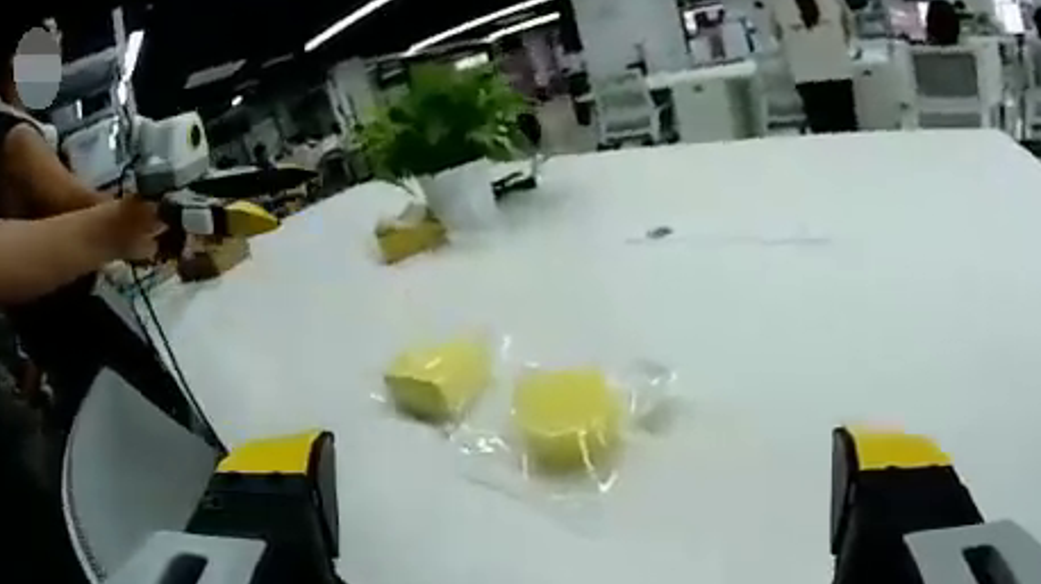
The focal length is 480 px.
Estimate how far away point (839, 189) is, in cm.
69.9
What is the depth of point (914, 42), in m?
2.353
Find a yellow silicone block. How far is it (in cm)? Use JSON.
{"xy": [569, 414], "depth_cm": 32.4}
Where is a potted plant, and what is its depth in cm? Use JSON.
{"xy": [437, 137], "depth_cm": 84.6}
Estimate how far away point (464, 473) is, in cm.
33.1
